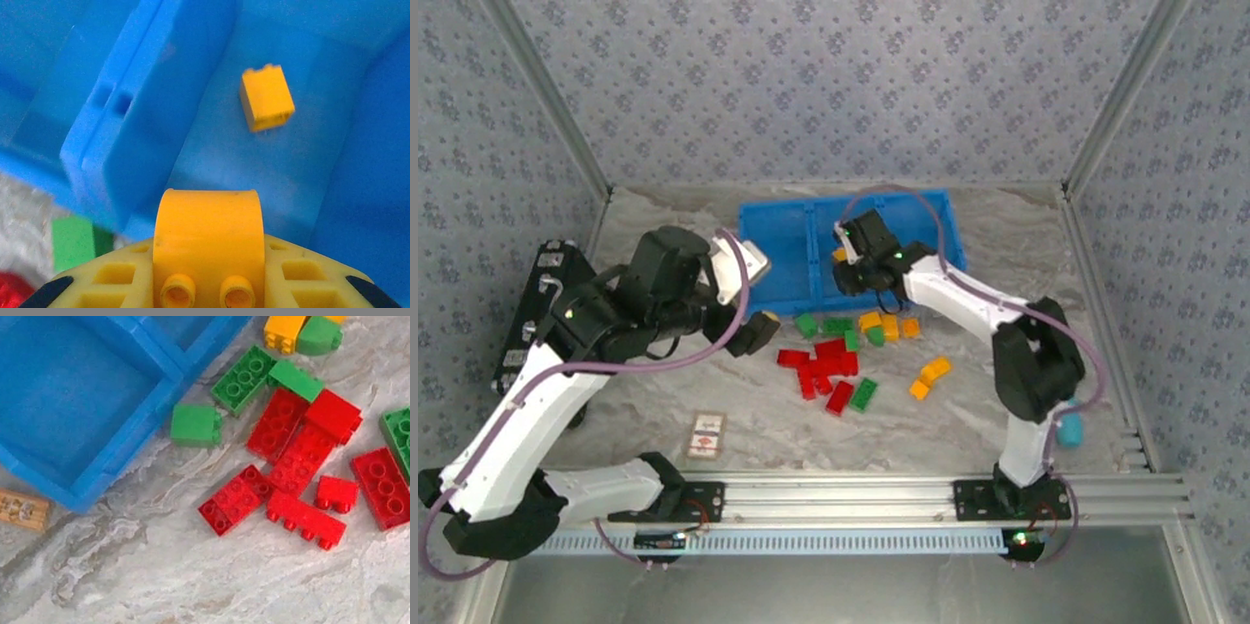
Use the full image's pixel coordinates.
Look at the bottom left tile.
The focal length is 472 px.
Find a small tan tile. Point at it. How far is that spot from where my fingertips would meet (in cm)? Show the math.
Where the fingertips would meet: at (195, 578), depth ≈ 9.3 cm
Small tan tile: at (19, 507), depth ≈ 44.6 cm
Forward = object depth - fingertip depth = 44.6 - 9.3 = 35.3 cm
Right of the fingertips ≈ -16.3 cm
Down from the fingertips ≈ 6.5 cm
Total distance = sqrt(forward^2 + right^2 + down^2) = sqrt(35.3^2 + (-16.3)^2 + 6.5^2) = 39.4 cm
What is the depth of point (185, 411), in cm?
43.2
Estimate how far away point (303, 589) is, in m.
0.394
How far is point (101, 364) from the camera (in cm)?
49.7
